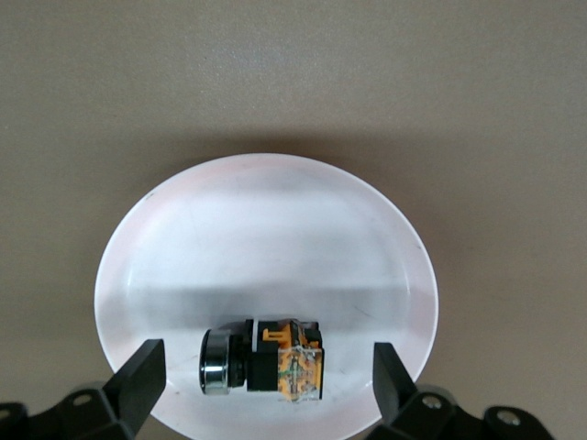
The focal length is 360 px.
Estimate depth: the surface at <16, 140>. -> 180 mm
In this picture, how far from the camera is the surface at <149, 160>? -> 184 mm
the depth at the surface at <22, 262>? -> 200 mm
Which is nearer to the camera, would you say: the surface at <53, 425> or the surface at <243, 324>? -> the surface at <53, 425>
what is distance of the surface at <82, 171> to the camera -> 185 mm
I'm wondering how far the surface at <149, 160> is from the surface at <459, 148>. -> 162 mm
